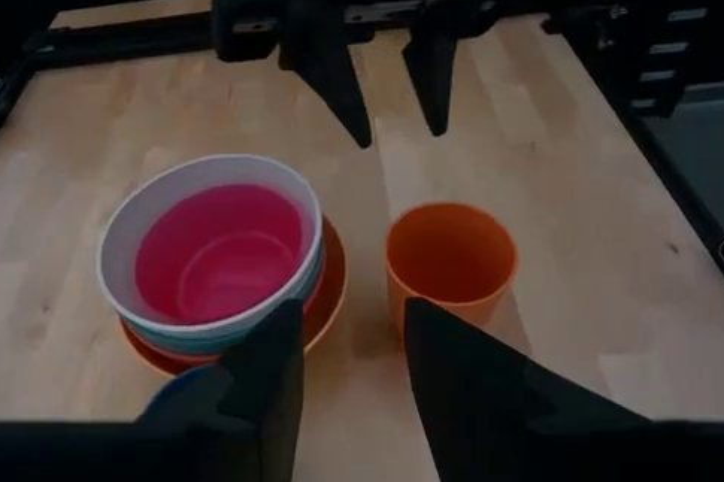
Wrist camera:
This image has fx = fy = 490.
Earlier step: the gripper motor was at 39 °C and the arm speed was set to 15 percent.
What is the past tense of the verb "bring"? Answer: The past tense of "bring" is "brought".
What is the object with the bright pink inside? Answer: It is a bowl on top of a stack.
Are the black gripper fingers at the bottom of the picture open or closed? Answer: Open, with a gap
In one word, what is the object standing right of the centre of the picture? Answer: Cup
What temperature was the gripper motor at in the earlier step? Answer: The gripper motor was at 39 °C.
Say how far the tool tip is from the magenta-pink bowl @ x=221, y=257. I need it in cm. Answer in JSON. Answer: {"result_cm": 28.4}
